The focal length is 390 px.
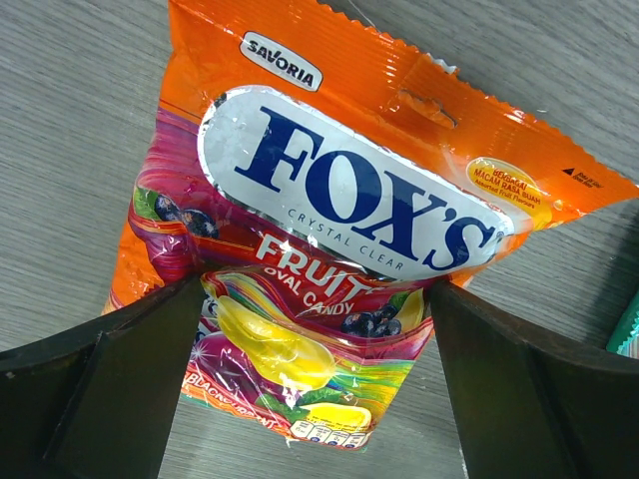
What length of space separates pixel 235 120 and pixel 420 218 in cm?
5.9

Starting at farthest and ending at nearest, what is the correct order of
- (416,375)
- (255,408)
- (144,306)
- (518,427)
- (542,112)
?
(416,375)
(255,408)
(542,112)
(144,306)
(518,427)

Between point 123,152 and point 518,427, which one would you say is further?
point 123,152

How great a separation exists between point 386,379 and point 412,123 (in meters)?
0.095

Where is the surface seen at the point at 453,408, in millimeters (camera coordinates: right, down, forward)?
(43, 54, 124)

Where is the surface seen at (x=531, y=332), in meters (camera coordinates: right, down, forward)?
(0.050, 0.022, 0.092)

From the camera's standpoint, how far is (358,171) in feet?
0.354

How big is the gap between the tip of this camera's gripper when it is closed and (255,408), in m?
0.056

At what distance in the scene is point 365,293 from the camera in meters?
0.129

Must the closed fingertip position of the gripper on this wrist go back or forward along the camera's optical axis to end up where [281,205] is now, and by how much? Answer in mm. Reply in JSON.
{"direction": "back", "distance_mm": 36}

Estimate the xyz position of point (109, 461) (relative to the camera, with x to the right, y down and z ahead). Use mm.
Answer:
(-47, 49, 86)

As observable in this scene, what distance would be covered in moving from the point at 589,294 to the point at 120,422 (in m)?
0.183

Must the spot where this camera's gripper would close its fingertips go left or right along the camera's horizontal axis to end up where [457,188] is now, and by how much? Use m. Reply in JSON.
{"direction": "right", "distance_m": 0.041}

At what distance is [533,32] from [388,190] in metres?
0.067

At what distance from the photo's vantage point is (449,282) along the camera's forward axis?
13.5 cm

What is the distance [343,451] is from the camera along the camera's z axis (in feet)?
0.714

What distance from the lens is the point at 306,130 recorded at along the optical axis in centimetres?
10.4

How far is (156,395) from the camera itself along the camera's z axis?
10.9cm

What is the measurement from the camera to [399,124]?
10.5 cm

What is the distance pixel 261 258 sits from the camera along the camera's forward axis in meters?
0.122

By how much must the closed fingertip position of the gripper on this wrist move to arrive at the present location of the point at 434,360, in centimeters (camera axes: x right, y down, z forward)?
(5.7, 4.0, 3.5)

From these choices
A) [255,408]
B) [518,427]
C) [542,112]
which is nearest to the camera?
[518,427]

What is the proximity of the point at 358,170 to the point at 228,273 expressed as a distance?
5.4cm

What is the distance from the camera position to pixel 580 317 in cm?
17.5

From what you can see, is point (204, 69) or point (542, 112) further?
point (542, 112)

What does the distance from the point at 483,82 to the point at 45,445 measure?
0.473ft

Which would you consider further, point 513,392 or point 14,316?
point 14,316
